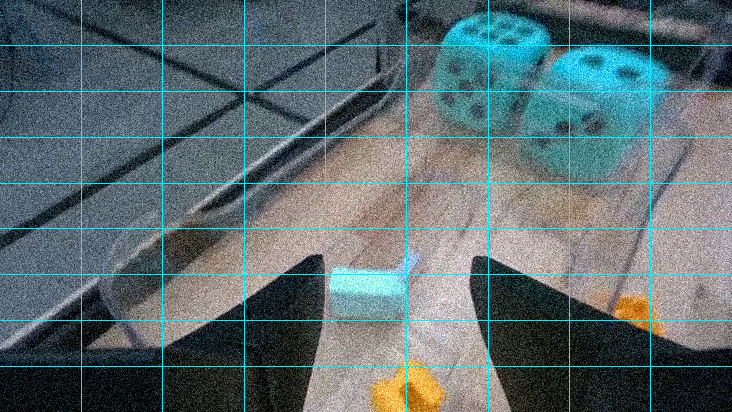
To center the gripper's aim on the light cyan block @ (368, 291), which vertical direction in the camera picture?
In the camera picture, the vertical way to aim at the light cyan block @ (368, 291) is down.
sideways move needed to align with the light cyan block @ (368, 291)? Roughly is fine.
In the left-right direction, the light cyan block @ (368, 291) is displaced from the claw by 1 centimetre to the left.
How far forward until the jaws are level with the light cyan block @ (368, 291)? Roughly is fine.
The forward offset of the light cyan block @ (368, 291) from the gripper's fingertips along the gripper's axis is 8 centimetres.
